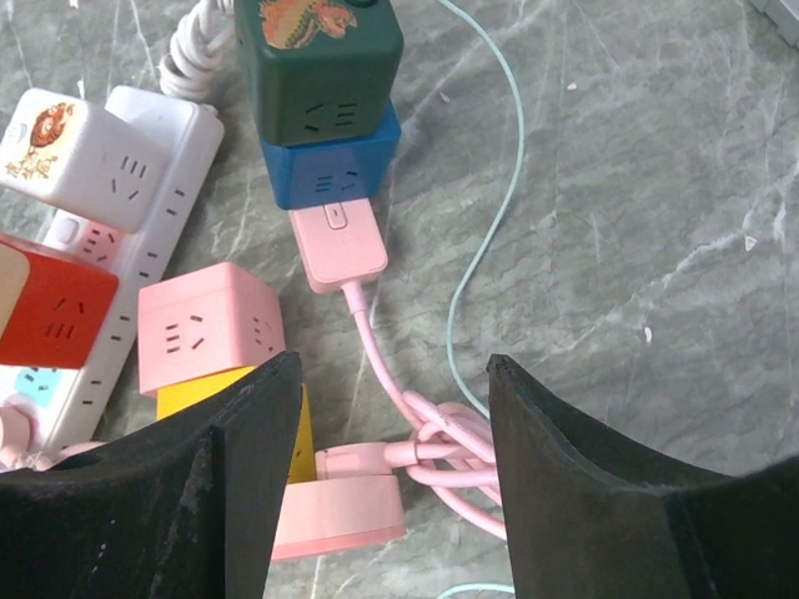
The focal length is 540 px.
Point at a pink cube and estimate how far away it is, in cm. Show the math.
Pixel: (210, 312)
Edge pixels: (139, 343), (278, 302)
Size in the image = √((278 − 139)² + (343 − 302)²) = 145 px
Physical size ≈ 7.7 cm
Depth = focal length × physical size / size in the image = 540 × 7.7 / 145 = 28.7 cm
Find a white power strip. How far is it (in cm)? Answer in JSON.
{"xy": [59, 396], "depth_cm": 31.4}
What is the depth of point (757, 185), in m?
0.29
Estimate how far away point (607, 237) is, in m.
0.31
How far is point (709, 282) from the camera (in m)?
0.29
